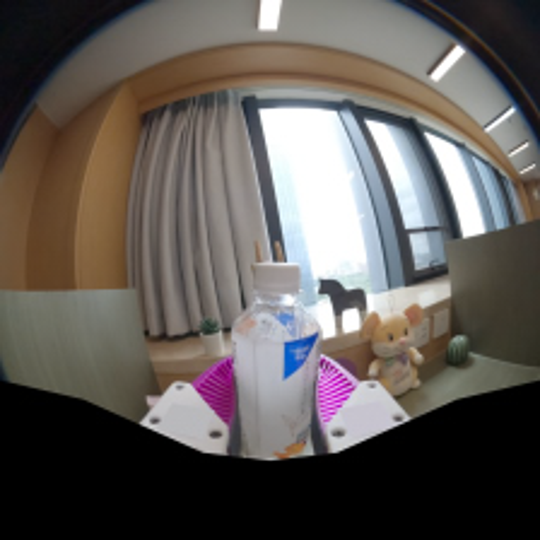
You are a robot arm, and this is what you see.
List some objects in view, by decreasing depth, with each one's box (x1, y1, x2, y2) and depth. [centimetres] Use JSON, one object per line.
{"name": "gray curtain", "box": [128, 92, 270, 335], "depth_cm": 79.3}
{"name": "black horse figurine", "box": [318, 280, 366, 325], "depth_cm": 58.1}
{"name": "small potted plant", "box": [200, 318, 224, 357], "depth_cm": 49.4}
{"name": "plush mouse toy", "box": [359, 304, 424, 395], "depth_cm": 42.2}

